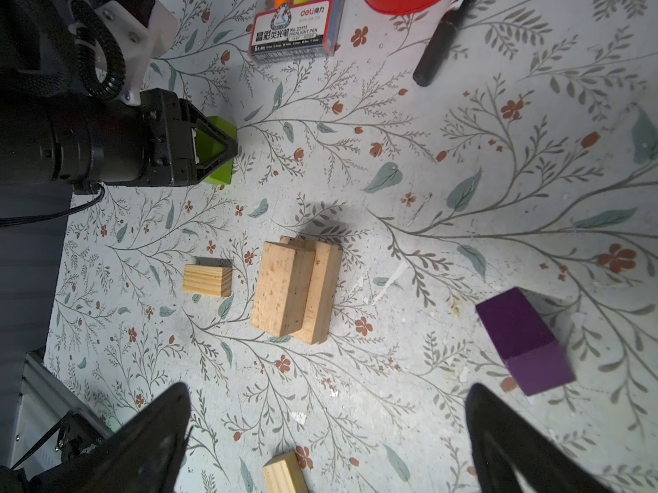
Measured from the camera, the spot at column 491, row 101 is 19.4 centimeters away.
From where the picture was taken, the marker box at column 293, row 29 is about 25.5 centimeters away.
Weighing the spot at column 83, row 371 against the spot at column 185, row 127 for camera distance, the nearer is the spot at column 185, row 127.
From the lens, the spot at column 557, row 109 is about 17.6 centimeters away.
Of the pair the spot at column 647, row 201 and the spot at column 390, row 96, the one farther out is the spot at column 390, row 96.
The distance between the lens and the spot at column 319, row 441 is 24.0 centimeters.
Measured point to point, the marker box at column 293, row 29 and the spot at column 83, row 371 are 52.8 centimeters apart.
